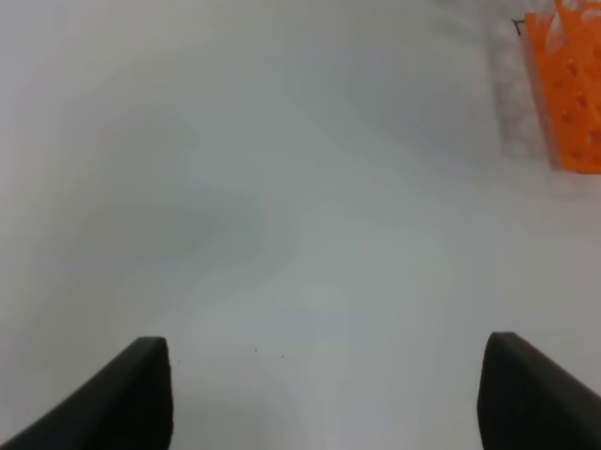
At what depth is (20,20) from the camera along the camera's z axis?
0.512m

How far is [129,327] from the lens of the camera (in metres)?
0.369

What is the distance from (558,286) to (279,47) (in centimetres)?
28.8

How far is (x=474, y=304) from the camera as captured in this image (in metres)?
0.384

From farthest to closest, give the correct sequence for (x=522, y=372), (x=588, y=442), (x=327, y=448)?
(x=327, y=448)
(x=522, y=372)
(x=588, y=442)

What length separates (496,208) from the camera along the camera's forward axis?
425 mm

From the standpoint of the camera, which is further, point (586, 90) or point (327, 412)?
point (586, 90)

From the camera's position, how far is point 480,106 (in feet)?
1.563

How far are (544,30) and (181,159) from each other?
0.311m

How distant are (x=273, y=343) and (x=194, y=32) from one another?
0.938 ft

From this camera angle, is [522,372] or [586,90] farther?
[586,90]

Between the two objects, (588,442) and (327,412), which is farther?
(327,412)

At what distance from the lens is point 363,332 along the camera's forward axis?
0.371m

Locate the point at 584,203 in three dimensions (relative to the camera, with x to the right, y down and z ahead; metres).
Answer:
(0.203, -0.015, 0.429)

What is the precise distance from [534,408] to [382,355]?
0.270m

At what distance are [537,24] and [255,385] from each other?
38.0 centimetres

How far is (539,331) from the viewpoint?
0.375 meters

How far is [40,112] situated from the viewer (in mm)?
459

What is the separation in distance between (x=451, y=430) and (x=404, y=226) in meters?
0.138

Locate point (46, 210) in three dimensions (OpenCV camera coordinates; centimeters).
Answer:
(-17.1, -1.0, 41.2)

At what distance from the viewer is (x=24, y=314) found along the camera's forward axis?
1.218ft

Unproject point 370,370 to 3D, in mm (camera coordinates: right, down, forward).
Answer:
(42, 87, 358)

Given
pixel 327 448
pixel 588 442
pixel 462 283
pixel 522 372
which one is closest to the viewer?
pixel 588 442
